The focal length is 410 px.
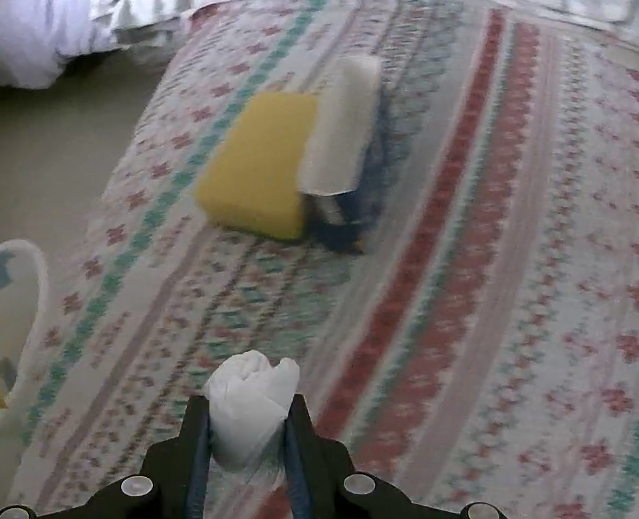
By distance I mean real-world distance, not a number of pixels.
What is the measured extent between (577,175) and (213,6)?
0.38 meters

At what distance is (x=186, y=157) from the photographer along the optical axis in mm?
272

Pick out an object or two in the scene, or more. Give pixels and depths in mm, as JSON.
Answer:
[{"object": "yellow sponge-like block", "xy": [256, 165], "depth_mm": 211}, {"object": "white roll", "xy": [343, 129], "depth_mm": 174}, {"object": "crumpled white tissue wad", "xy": [251, 402], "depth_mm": 103}, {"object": "bed", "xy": [541, 269], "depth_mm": 187}]

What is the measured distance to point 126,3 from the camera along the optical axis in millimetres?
395

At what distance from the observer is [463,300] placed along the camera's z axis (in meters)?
0.19

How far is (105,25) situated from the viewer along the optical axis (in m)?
0.45

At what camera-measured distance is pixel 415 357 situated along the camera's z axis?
181 mm

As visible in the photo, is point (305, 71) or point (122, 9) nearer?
point (305, 71)

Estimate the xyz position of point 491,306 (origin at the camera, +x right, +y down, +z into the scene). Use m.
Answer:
(0.083, 0.020, 0.185)

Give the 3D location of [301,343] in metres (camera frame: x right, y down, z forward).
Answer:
(-0.008, 0.040, 0.194)

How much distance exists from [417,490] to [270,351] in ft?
0.31

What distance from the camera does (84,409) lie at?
197mm

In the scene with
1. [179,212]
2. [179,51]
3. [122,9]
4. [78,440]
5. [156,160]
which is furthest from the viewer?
[122,9]

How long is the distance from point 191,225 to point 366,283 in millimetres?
112

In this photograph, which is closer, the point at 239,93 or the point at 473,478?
the point at 473,478

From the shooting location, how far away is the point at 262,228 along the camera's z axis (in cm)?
21.2

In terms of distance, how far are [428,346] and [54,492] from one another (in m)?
0.22

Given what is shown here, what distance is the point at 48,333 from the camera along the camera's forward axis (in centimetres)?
22.9
